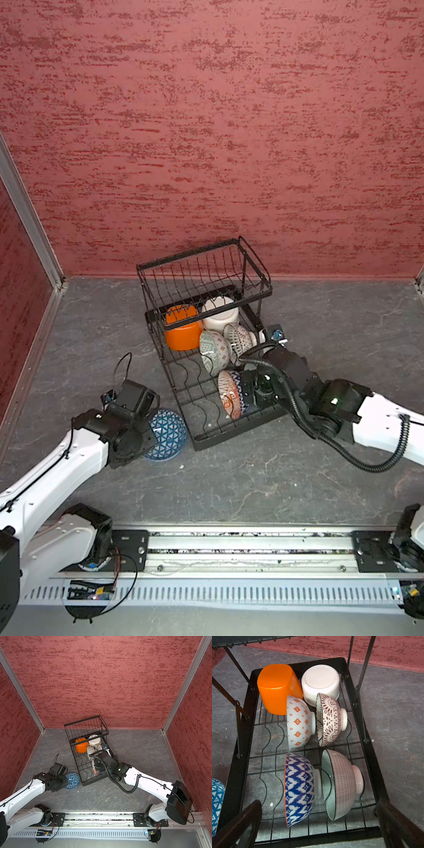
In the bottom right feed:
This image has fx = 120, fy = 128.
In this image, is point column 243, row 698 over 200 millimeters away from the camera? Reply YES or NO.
YES
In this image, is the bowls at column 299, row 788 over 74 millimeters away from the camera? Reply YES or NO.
YES
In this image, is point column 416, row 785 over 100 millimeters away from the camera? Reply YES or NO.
YES
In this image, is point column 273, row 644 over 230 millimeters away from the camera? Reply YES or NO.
YES
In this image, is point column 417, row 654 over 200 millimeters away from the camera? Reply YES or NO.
YES
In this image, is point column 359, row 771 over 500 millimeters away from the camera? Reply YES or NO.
NO
